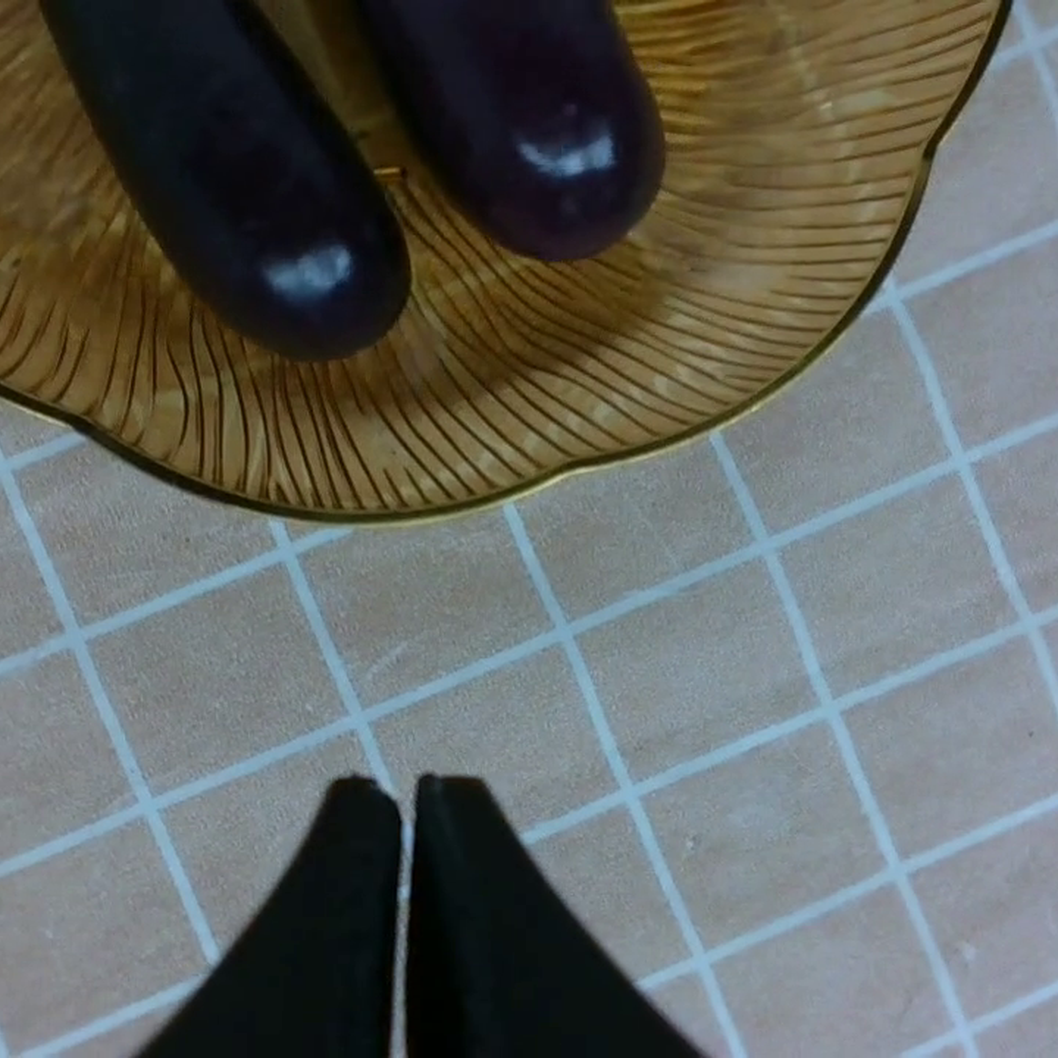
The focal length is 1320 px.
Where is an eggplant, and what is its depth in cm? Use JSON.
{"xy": [265, 210], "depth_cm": 24.5}
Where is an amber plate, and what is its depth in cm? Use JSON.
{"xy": [553, 369], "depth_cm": 27.5}
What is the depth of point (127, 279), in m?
0.275
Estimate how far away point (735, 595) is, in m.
0.290
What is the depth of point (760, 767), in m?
0.291
